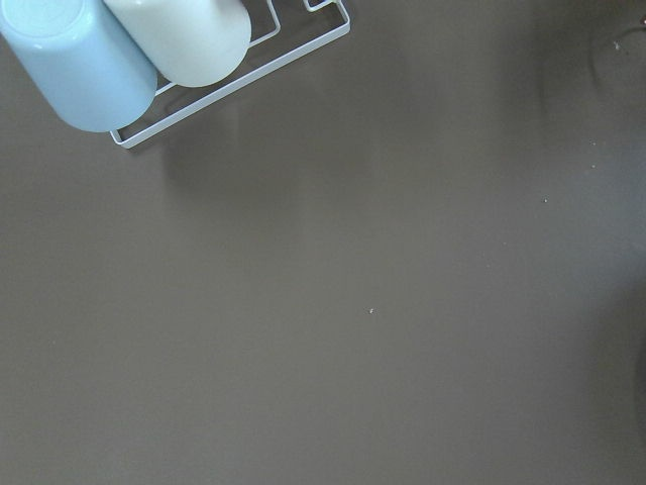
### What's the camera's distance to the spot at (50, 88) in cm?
Its depth is about 28.9 centimeters.

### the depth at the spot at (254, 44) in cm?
Somewhere near 41.4 centimeters.

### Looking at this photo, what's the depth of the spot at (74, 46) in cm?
It's roughly 26.3 centimeters from the lens.

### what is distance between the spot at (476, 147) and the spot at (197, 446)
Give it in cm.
Looks like 34.6 centimeters.

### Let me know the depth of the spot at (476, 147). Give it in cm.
Somewhere near 39.8 centimeters.

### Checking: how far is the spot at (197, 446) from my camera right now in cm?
The depth is 39.7 centimeters.

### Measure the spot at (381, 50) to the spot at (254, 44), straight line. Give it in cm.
Around 11.1 centimeters.

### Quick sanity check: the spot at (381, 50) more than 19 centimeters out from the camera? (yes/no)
Yes

